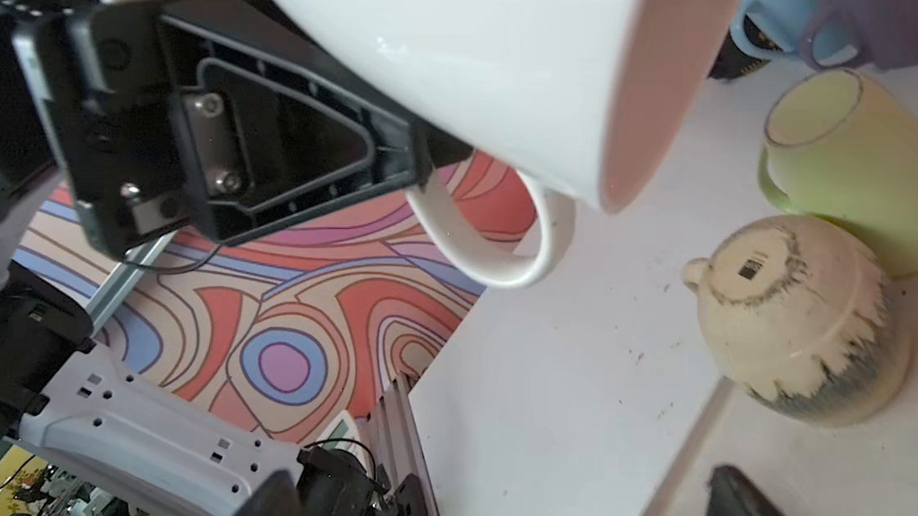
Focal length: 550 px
<question>Would the fingertips undershoot the handle seen at x=468, y=248 if the gripper advanced 3 inches?</question>
<answer>No</answer>
<question>Retreating from the handle seen at x=468, y=248: gripper down or up in the image?</question>
<answer>Down</answer>
